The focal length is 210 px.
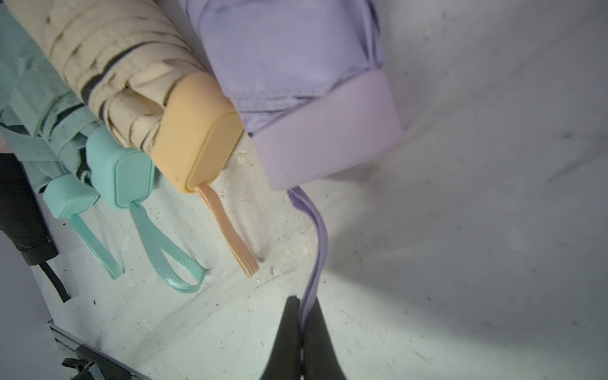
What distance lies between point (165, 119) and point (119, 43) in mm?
34

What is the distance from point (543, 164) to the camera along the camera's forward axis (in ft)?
0.214

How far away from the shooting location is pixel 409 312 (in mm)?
95

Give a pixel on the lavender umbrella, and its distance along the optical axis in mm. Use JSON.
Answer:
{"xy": [290, 59], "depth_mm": 57}

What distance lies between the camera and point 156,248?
0.138m

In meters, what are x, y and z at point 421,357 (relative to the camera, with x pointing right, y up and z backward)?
(0.055, -0.072, -0.097)

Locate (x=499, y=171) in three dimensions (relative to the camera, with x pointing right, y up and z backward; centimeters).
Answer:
(6.6, 0.5, -7.0)

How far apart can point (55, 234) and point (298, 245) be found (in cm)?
42.1

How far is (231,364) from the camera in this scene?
171 millimetres

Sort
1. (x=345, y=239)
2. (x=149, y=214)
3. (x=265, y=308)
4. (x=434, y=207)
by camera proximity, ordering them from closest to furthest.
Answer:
(x=434, y=207) → (x=345, y=239) → (x=265, y=308) → (x=149, y=214)

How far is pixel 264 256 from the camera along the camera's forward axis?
0.421 ft

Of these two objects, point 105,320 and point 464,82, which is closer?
point 464,82

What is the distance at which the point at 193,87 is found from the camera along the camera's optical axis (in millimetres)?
90

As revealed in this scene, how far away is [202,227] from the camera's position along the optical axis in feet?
0.490

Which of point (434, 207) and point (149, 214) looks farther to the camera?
point (149, 214)

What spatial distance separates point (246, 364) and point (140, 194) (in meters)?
0.141

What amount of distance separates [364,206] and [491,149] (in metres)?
0.046

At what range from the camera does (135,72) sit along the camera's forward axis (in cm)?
9.1

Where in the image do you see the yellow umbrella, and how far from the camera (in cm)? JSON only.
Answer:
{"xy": [124, 65], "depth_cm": 9.1}
